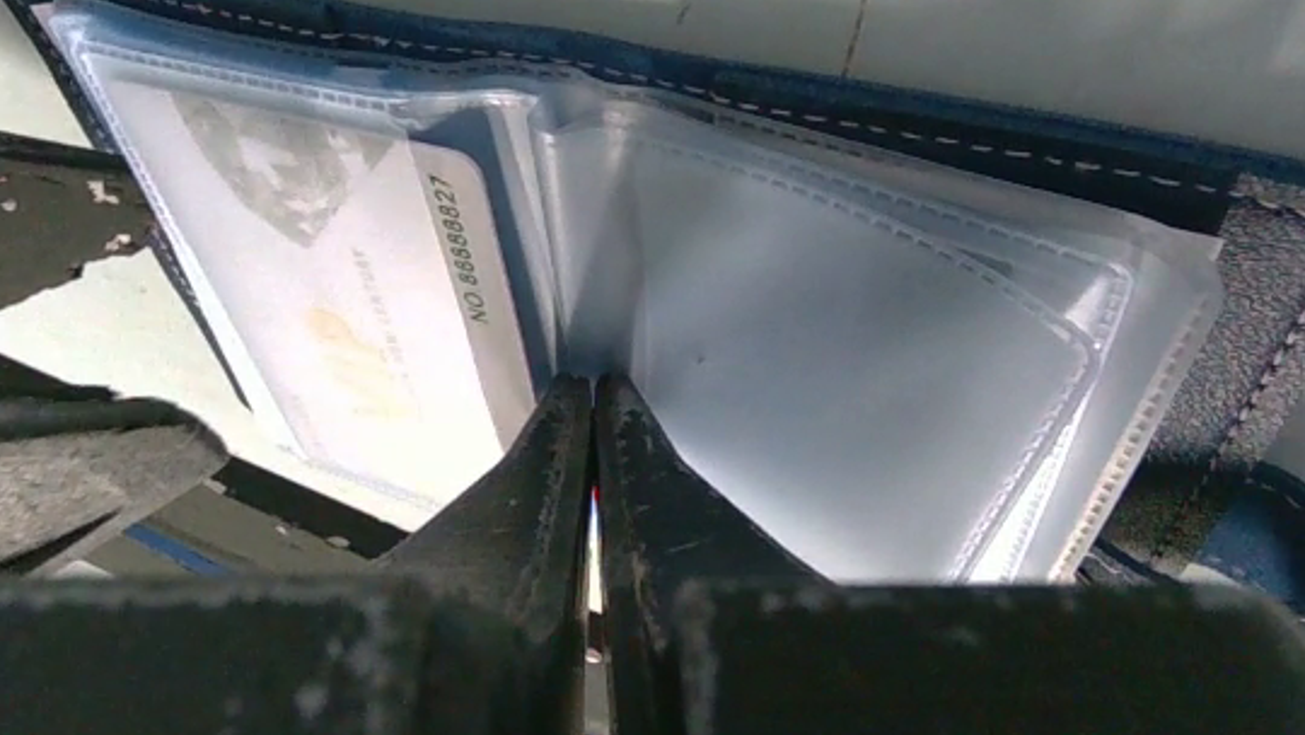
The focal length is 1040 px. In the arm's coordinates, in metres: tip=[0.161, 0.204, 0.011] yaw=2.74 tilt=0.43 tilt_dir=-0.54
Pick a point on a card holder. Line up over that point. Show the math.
Card holder: pixel (1303, 221)
Going straight down, the gripper lands at: (603, 376)
Gap right in the picture ~ 0.066 m
Gap up in the picture ~ 0.060 m
Picture right, in the arm's axes = (cos(yaw), sin(yaw)) = (cos(2.74), sin(2.74)) = (-0.920, 0.391)
Picture up, in the arm's axes = (-sin(yaw), cos(yaw)) = (-0.391, -0.920)
Move = gap right * picture right + gap up * picture up = 0.066 * (-0.920, 0.391) + 0.060 * (-0.391, -0.920) = (-0.084, -0.029) m
Target = tip + move = (0.161, 0.204) + (-0.084, -0.029) = (0.077, 0.175) m
Length of the move = sqrt((-0.084)**2 + (-0.029)**2) = 0.089 m
Lined up to begin with (within 0.02 m)? 0.089 >= 0.02, so no
